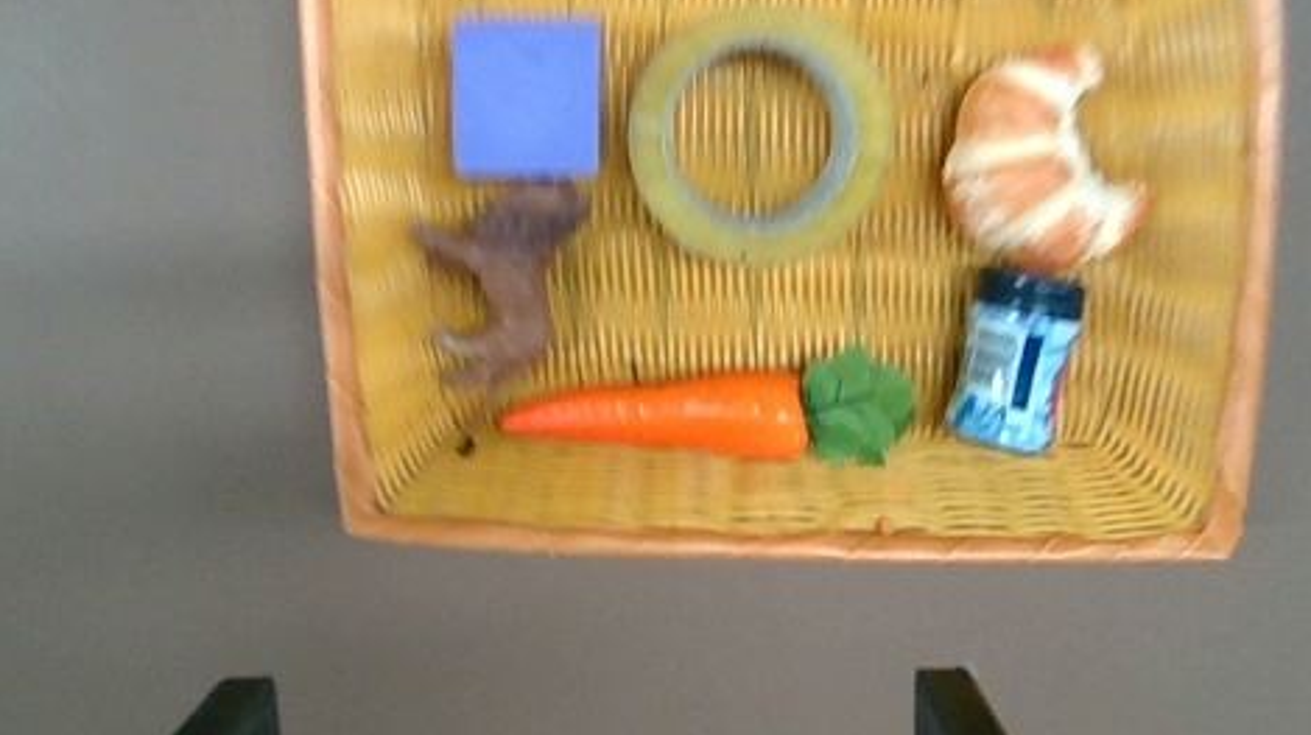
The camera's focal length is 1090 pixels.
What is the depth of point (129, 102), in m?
0.504
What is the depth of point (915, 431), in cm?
51.7
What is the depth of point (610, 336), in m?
0.516
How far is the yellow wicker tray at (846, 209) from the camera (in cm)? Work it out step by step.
Real span ≈ 39.7 cm
Edges: (314, 201), (1273, 216)
Apparent span = √((1273 − 314)² + (216 − 201)²) = 959 px
Depth = focal length × real span ÷ apparent span = 1090 × 39.7 ÷ 959 = 45.1 cm
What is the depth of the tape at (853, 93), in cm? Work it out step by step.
Real span ≈ 11.2 cm
Edges: (630, 136), (893, 136)
Apparent span = 893 − 630 = 263 px
Depth = focal length × real span ÷ apparent span = 1090 × 11.2 ÷ 263 = 46.4 cm
